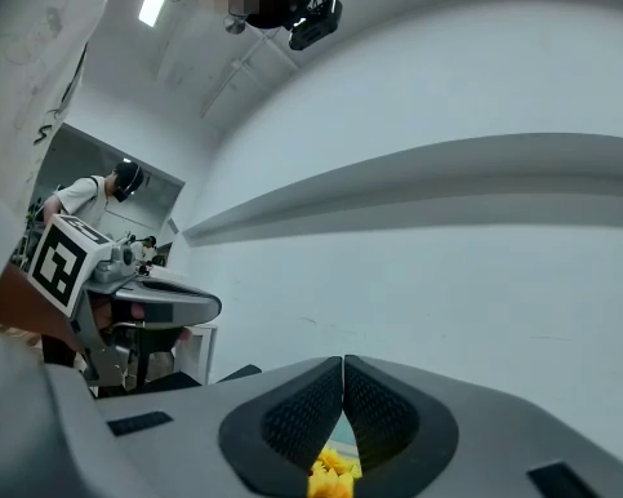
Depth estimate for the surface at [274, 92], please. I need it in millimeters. 1675 mm
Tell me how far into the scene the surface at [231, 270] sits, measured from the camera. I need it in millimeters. 1237 mm
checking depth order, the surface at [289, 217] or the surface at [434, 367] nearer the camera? The surface at [434, 367]
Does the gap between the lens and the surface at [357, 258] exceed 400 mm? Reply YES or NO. YES
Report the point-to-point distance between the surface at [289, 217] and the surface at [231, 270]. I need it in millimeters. 579 mm
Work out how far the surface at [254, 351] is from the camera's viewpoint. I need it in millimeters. 851 mm
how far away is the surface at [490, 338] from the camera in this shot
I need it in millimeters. 296 mm
